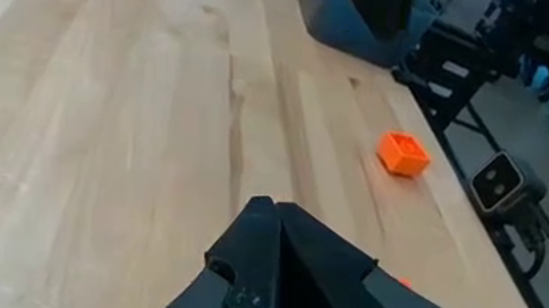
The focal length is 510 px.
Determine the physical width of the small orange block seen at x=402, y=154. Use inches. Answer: 1.7
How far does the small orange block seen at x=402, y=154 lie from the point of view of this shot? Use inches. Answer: 17.1
